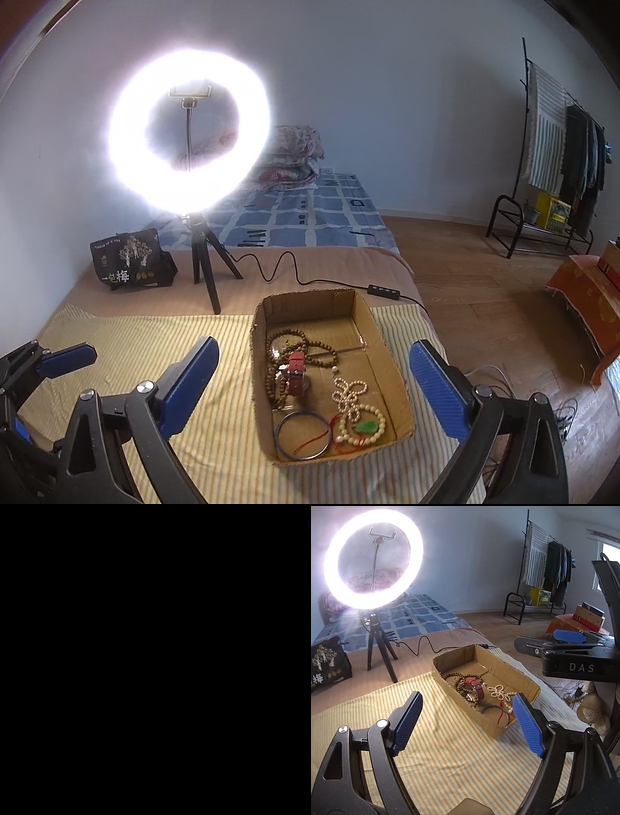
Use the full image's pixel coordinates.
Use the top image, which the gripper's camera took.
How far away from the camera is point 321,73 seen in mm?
1161

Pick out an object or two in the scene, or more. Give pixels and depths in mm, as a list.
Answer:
- striped cloth [136,349]: 340 mm
- cardboard box [391,373]: 279 mm

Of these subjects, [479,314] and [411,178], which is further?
[411,178]

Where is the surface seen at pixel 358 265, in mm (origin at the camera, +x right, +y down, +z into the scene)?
(114, -10, 572)

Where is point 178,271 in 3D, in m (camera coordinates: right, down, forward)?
(-0.347, 0.006, 0.554)

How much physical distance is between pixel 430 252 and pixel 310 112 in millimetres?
1174

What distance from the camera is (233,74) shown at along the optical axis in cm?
24.8

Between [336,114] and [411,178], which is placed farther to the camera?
[411,178]

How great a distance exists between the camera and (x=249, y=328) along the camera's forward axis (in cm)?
40.6

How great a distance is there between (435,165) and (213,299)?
5.599 feet

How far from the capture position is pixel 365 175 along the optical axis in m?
1.563

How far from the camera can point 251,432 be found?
251 millimetres

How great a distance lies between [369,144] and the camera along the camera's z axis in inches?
56.43

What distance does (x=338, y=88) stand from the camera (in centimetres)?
122.1

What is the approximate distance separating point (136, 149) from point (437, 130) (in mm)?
1744

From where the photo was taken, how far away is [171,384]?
0.233 feet

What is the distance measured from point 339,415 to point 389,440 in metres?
0.077

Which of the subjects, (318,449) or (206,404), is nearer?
(318,449)
